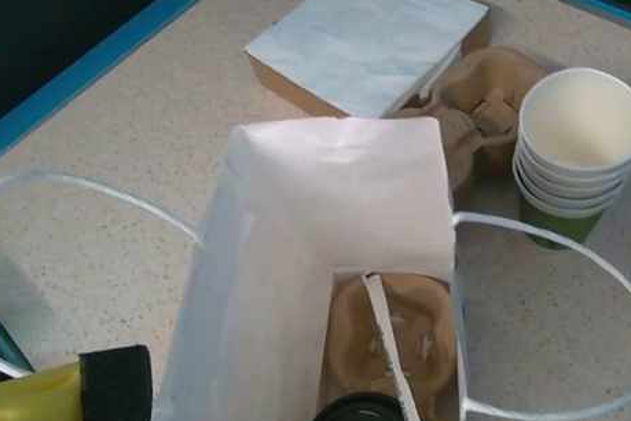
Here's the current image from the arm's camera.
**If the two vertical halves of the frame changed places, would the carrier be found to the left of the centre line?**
yes

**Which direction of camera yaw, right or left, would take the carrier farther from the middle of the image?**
left

